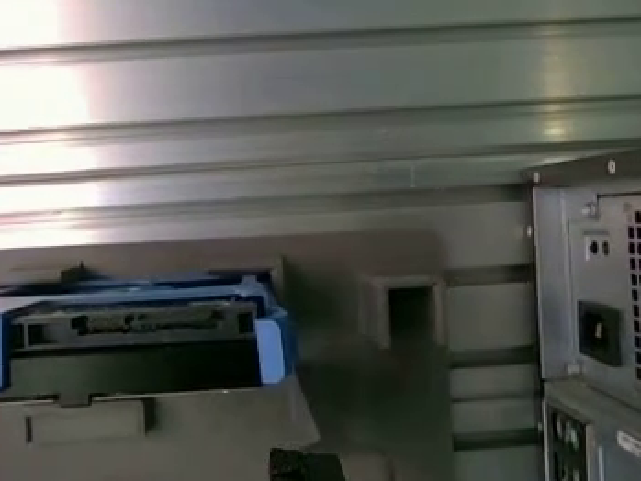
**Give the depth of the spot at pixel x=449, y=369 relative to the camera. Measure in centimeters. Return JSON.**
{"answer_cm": 35.9}

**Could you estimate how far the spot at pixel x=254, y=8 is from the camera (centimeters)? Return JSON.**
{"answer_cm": 34.4}

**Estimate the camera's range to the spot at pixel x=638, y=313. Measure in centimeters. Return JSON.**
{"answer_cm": 29.8}

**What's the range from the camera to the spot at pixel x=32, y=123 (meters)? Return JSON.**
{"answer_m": 0.336}

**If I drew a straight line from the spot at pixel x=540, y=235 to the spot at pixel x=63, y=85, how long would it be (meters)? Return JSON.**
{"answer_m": 0.239}

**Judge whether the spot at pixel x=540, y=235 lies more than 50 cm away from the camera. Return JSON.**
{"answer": false}

